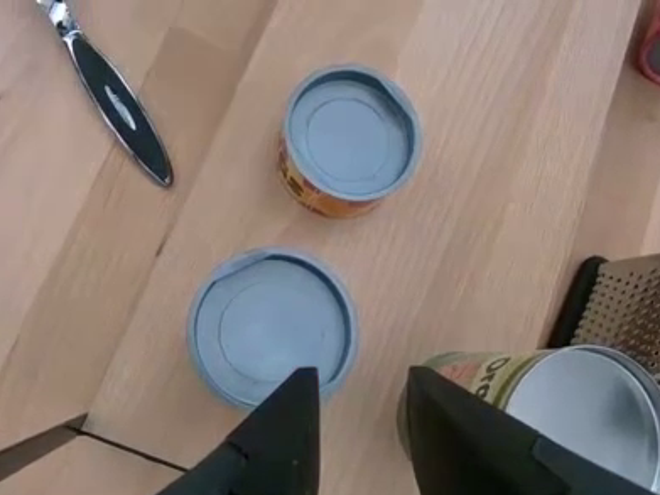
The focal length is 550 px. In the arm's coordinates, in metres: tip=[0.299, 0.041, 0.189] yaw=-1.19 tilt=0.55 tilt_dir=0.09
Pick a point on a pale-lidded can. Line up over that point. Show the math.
Pale-lidded can: at (579, 391)
Spot straight below the gripper: (272, 396)
Error right in the picture ~ 0.091 m
Error up in the picture ~ 0.002 m
Picture right, in the arm's axes = (cos(yaw), sin(yaw)) = (cos(-1.19), sin(-1.19)) = (0.372, -0.928)
Picture up, in the arm's axes = (-sin(yaw), cos(yaw)) = (0.928, 0.372)
Move = error right * picture right + error up * picture up = 0.091 * (0.372, -0.928) + 0.002 * (0.928, 0.372) = (0.036, -0.084) m
New position = tip + move = (0.299, 0.041) + (0.036, -0.084) = (0.335, -0.043) m
Length of the move = sqrt(0.036**2 + (-0.084)**2) = 0.091 m
Lined up to begin with (within 0.02 m)? 0.091 >= 0.02, so no
